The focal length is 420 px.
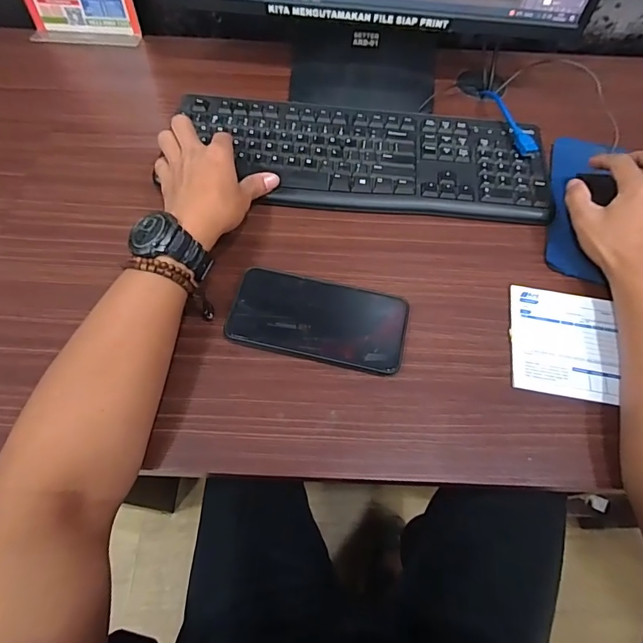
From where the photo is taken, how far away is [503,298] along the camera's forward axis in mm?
414

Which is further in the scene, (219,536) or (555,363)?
(219,536)

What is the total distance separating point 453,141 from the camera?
488mm

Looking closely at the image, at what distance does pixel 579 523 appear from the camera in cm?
100.8

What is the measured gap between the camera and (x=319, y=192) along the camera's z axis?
0.46m

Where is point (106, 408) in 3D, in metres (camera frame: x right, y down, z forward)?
(-0.150, 0.060, 0.290)

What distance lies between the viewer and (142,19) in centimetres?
60.7

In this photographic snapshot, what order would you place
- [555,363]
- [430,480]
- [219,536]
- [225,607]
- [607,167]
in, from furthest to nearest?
[219,536] → [225,607] → [607,167] → [555,363] → [430,480]

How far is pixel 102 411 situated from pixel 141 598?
883mm

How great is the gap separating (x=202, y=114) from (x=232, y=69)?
16.9 centimetres

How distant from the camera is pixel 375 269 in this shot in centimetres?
43.3

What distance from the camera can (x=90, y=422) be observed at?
0.28m

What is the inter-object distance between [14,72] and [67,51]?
0.08 metres

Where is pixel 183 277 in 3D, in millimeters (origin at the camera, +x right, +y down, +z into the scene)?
(-112, -36, 338)

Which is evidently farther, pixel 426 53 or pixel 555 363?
pixel 426 53

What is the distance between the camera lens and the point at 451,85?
566mm

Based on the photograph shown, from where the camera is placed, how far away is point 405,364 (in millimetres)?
379

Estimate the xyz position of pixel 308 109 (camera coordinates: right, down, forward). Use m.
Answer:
(-0.016, -0.260, 0.510)

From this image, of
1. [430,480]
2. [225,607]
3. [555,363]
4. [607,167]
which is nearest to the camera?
[430,480]

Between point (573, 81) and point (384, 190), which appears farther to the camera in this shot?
point (573, 81)

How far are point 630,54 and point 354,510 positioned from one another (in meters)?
1.02

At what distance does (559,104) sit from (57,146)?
0.62 m

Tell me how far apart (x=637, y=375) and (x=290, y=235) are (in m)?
0.34
